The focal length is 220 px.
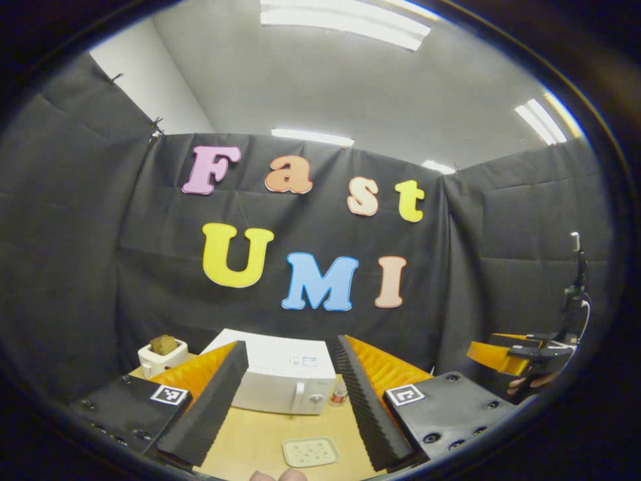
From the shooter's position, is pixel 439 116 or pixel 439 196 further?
pixel 439 116

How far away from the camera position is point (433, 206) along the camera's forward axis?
1.290 meters

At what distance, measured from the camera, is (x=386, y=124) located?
2548mm

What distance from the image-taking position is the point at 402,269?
1.170 metres

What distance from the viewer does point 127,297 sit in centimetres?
71.4

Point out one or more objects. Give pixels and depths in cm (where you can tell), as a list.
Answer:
- white toaster [163, 355]: 52.7 cm
- wooden table [258, 441]
- white microwave oven [278, 380]: 50.1 cm
- pale green tray [310, 451]

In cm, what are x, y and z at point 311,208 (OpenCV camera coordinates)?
(-4.5, -19.5, 111.5)

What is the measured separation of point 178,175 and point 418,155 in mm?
3431

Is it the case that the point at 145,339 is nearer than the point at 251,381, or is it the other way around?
the point at 251,381

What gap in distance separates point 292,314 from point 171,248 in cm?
72.2

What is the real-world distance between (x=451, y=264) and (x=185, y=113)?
3312 mm

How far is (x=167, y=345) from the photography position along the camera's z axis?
0.583 meters

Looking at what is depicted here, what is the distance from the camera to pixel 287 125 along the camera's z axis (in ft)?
9.503

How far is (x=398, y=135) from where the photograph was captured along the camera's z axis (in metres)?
2.718

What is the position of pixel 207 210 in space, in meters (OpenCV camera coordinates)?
(-0.577, -0.178, 0.974)

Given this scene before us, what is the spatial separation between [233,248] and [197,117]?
2.731 m

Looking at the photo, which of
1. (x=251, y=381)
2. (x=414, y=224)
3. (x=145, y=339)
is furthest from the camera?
(x=414, y=224)

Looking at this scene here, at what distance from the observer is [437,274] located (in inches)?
45.49
